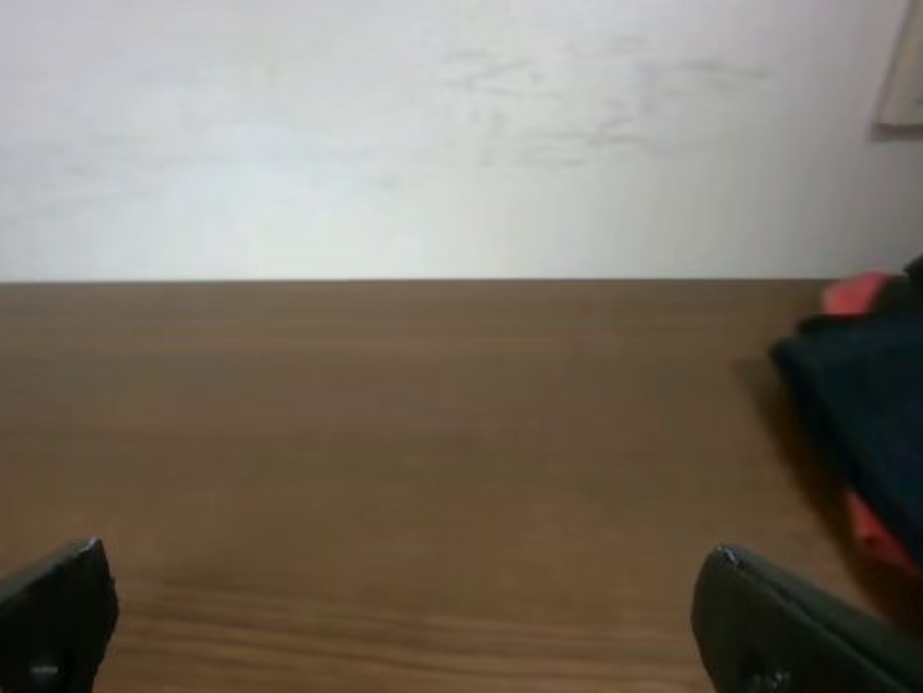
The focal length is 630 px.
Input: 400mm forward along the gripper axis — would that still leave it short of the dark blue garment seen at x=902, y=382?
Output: no
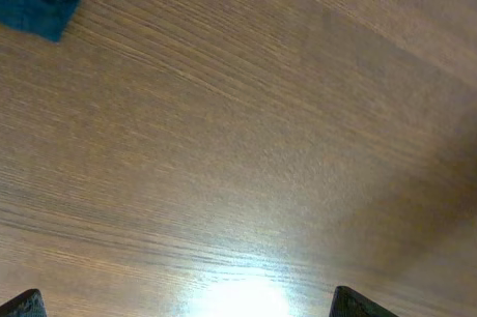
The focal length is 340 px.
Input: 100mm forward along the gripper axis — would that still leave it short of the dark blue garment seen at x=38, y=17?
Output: yes
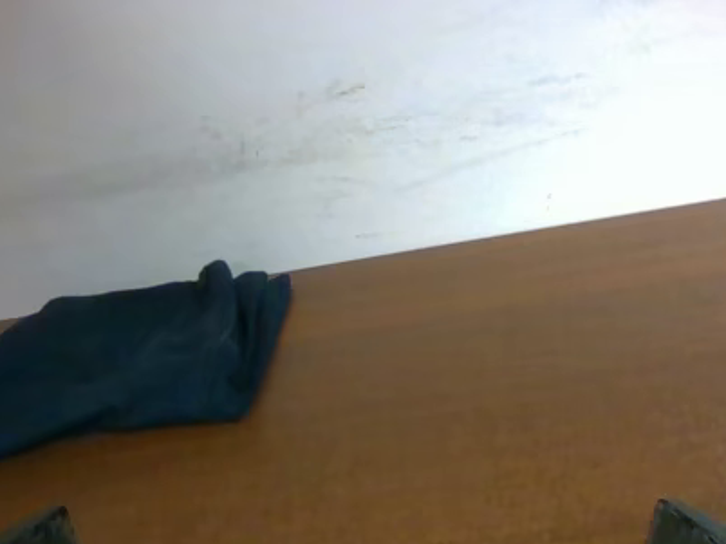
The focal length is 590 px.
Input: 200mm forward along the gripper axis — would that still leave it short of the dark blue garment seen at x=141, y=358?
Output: yes
